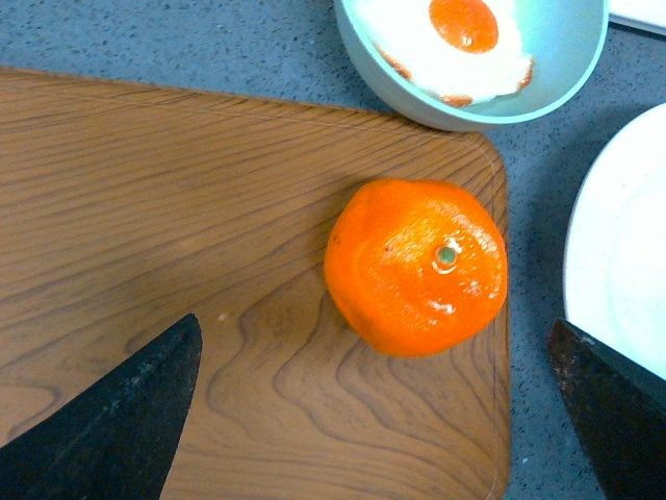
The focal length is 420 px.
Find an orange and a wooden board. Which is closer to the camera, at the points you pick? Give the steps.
Orange: pixel (414, 259), depth: about 14.7 cm
Wooden board: pixel (156, 203), depth: about 18.2 cm
Comparison: 14.7 < 18.2
Answer: orange
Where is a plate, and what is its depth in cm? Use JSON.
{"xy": [616, 239], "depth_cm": 22.8}
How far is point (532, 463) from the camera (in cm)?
21.3
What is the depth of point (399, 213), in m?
0.149
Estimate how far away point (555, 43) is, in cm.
21.0
